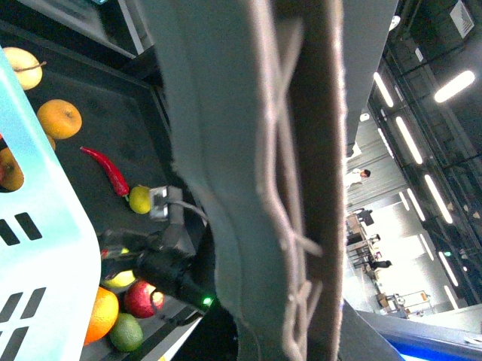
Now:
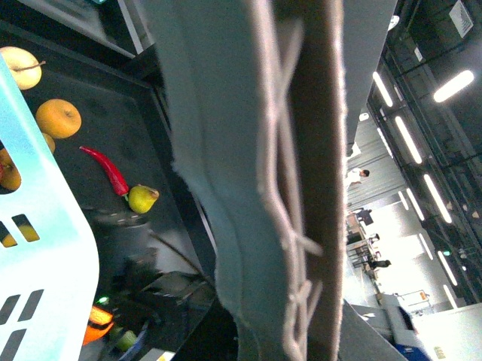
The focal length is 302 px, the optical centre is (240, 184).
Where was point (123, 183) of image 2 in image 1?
[123, 183]
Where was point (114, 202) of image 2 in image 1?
[115, 203]
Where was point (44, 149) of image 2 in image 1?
[47, 149]
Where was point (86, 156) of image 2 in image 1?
[86, 156]
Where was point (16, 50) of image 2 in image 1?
[17, 51]
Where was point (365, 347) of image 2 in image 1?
on the gripper
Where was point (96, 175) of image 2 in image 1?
[97, 176]
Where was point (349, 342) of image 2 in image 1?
on the gripper
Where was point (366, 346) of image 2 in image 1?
on the gripper
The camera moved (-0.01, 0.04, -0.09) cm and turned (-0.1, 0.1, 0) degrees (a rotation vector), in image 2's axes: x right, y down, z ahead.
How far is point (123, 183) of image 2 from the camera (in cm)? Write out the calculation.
Same point in image 1: (123, 183)
Lens distortion: small
With the camera's turn undone = (123, 183) rotated by (0.1, -0.1, 0) degrees = (122, 182)
Disparity in x = 122 − 123 = -1 px, too small to triangulate
Depth ≈ 70.5 cm
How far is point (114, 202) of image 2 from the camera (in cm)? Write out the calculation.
Same point in image 1: (115, 203)
Lens distortion: small
With the camera's turn undone = (115, 203) rotated by (0.1, -0.1, 0) degrees = (114, 202)
Disparity in x = 114 − 114 = 0 px, too small to triangulate
Depth ≈ 69.2 cm
